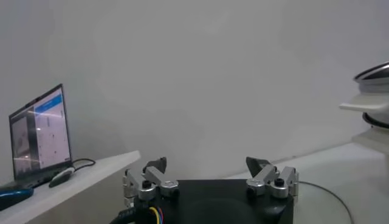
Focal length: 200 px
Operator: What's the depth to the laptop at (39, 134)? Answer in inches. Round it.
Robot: 26 inches.
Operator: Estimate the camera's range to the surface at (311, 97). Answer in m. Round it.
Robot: 0.61 metres.
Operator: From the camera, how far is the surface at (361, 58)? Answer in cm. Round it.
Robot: 58 centimetres.
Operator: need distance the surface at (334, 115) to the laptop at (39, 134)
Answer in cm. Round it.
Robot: 95 centimetres.
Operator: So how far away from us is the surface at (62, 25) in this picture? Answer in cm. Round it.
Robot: 77 centimetres.
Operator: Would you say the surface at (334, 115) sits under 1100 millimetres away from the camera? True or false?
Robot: True.
